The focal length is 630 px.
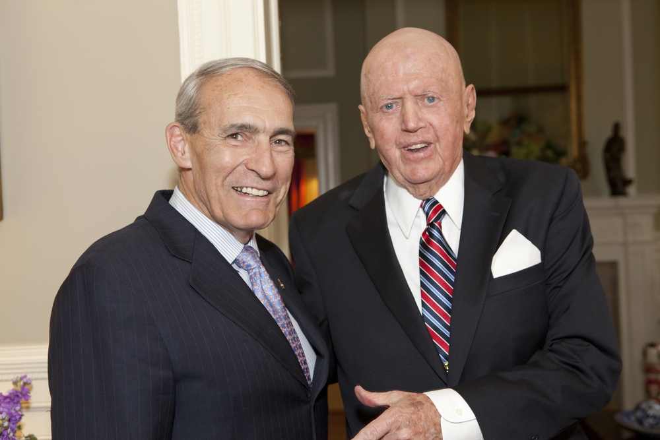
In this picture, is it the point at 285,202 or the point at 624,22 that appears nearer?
the point at 285,202

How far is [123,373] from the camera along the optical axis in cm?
117

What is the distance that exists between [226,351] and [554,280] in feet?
2.73

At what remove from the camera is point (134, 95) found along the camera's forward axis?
192 cm

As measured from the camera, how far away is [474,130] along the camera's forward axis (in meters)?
5.73

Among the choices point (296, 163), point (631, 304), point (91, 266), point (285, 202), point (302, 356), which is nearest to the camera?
point (91, 266)

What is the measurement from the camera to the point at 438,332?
5.24ft

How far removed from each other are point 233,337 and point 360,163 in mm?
5159

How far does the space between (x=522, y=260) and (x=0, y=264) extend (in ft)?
4.97

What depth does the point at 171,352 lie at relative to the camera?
4.09 feet

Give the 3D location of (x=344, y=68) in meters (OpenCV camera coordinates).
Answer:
(0.15, -1.54, 6.42)

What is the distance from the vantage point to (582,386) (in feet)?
4.90

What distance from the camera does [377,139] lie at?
174 cm

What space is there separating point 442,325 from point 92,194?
3.66ft

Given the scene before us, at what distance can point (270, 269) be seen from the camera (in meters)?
1.72

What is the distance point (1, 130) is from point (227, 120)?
0.90 meters

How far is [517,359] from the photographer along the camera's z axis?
5.13 ft

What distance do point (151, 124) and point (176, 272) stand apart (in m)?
0.74

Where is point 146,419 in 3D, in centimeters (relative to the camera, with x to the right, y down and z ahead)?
(-34, 37, 118)

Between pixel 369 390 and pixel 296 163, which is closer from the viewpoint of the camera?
pixel 369 390

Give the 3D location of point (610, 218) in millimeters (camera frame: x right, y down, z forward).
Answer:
(2464, -17, 5543)

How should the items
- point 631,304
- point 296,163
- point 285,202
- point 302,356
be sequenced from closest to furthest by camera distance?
point 302,356 < point 285,202 < point 631,304 < point 296,163
